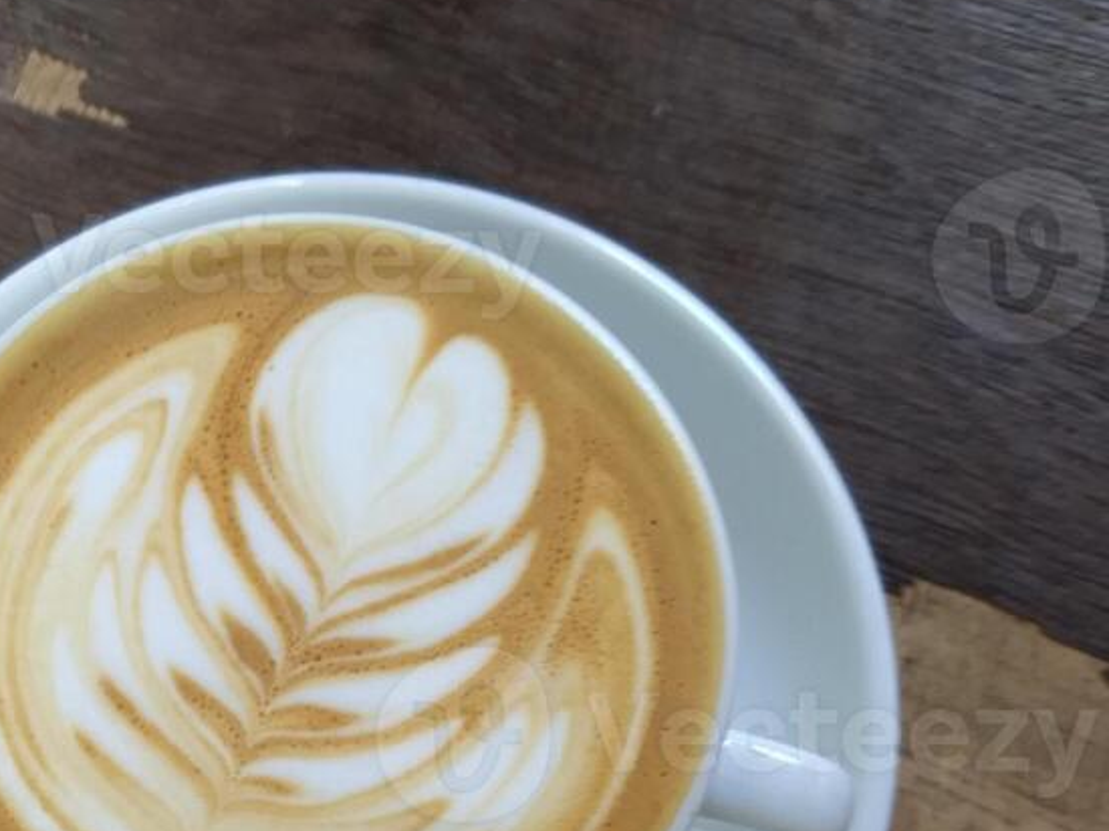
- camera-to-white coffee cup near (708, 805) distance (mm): 300
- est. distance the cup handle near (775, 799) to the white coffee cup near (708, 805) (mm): 8
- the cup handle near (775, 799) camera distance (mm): 298
